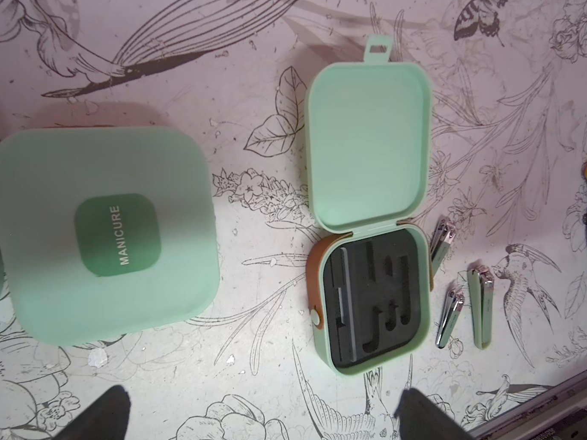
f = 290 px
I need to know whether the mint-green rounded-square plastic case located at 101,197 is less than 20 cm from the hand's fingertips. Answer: Yep.
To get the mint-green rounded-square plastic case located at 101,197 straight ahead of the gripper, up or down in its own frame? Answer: Up.
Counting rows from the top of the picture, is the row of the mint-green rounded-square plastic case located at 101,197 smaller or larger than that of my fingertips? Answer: Smaller.
